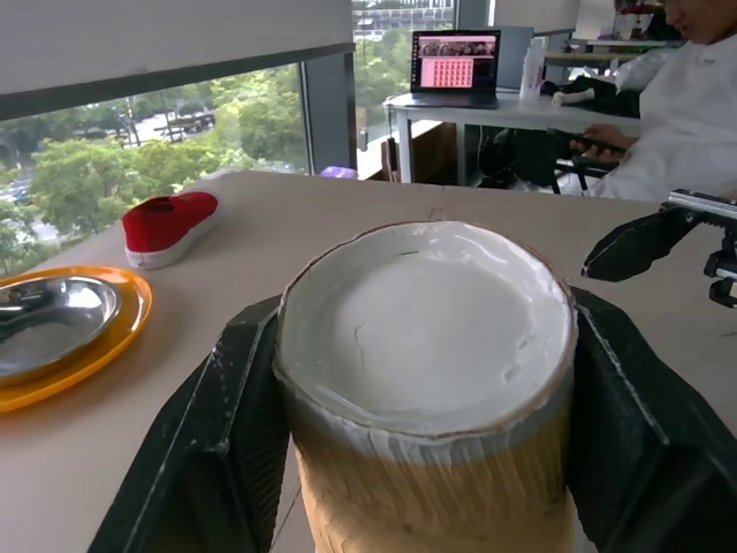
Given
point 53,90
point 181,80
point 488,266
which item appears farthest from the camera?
point 181,80

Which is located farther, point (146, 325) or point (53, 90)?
point (53, 90)

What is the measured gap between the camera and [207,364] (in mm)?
71

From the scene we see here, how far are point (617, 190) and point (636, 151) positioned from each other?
9.0 cm

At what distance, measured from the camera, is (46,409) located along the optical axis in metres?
0.313

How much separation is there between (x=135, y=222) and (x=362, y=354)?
499mm

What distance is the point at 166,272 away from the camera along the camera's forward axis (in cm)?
48.4

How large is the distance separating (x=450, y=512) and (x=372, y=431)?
0.018 m

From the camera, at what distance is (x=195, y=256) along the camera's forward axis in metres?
0.516

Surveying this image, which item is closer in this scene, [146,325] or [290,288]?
[290,288]

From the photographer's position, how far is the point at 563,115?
1012mm

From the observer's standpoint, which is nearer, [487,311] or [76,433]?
[487,311]

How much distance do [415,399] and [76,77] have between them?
0.911 meters

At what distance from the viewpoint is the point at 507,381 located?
0.065 metres

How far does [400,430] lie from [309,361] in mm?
19

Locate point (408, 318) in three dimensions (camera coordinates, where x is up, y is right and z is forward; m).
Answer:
(-0.007, 0.007, 0.078)

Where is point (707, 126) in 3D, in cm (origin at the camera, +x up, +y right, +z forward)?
(30.3, 66.9, 88.3)

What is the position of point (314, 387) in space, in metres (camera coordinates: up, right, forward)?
(-0.016, -0.008, 0.068)

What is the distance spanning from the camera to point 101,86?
0.798 m

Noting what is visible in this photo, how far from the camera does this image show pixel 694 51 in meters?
0.905

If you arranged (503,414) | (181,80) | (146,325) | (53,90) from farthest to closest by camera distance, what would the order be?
(181,80)
(53,90)
(146,325)
(503,414)

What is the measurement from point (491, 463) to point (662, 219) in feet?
0.769

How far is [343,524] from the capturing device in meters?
0.074
